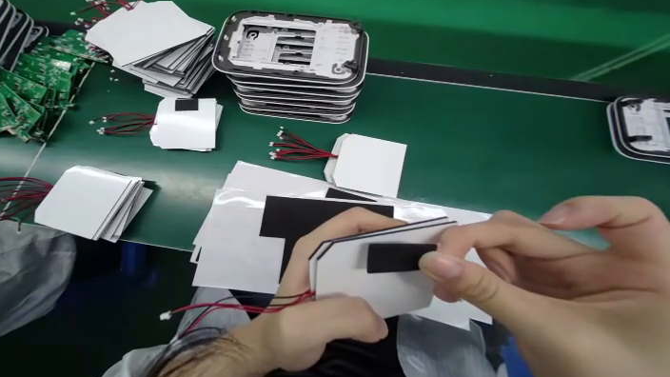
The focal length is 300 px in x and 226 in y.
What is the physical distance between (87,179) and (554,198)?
4.297 ft

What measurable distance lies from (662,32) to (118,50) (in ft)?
3.53

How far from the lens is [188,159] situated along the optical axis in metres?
0.36

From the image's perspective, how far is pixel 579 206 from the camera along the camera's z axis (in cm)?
14.7

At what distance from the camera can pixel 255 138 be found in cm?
37.7

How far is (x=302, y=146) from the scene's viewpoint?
1.243ft

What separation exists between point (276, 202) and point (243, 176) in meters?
0.06

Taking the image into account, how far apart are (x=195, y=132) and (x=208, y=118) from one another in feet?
0.10

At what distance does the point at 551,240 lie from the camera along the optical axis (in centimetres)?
16.6

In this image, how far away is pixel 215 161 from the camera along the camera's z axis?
14.35 inches

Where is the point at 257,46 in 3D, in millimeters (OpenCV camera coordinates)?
(-88, -219, 302)

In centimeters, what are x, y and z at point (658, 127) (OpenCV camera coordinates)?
(42.4, -11.7, 47.4)

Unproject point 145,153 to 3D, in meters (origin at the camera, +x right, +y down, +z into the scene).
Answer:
(-0.251, -0.058, 0.354)

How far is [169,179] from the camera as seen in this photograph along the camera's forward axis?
1.176ft

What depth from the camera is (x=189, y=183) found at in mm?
360

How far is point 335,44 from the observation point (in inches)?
11.64

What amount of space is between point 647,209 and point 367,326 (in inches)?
5.03

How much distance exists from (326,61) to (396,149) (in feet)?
0.54
